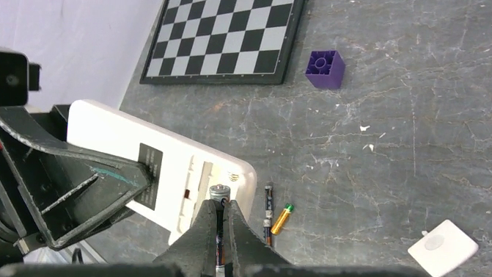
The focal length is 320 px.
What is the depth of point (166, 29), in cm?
60.7
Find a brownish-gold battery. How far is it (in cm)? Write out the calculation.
Position in the image: (277, 228)
Edges: (273, 234), (290, 204)
Span in the image = √((290 − 273)² + (234 − 204)²) = 34 px
Real span ≈ 4.3 cm
Distance from the camera = focal length × real span / span in the image = 320 × 4.3 / 34 = 40.5 cm
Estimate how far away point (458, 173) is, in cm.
30.7
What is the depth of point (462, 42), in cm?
33.0
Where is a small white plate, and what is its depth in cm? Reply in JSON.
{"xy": [445, 248], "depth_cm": 29.7}
